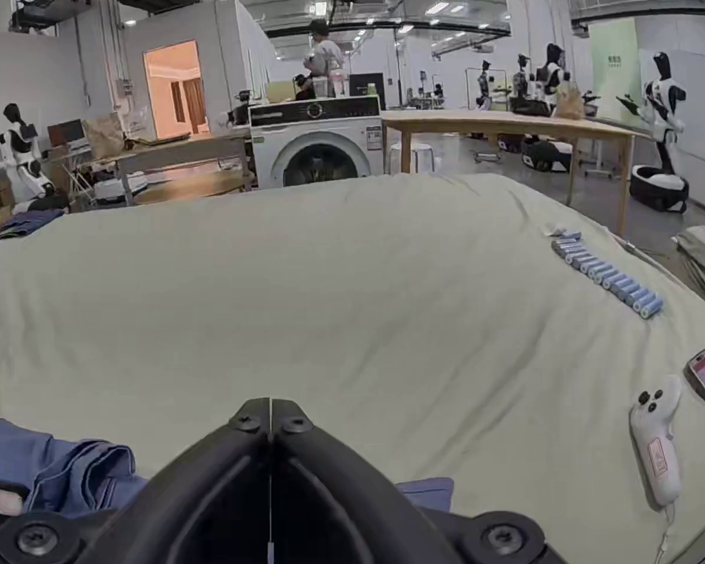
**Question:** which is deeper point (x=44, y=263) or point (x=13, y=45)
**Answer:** point (x=13, y=45)

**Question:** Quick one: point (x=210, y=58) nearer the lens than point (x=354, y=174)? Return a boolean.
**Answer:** false

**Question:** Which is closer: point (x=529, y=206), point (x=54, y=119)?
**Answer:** point (x=529, y=206)

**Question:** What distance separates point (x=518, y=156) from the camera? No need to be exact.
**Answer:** approx. 4.4 m

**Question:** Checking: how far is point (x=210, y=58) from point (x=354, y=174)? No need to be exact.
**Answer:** approx. 5.4 m

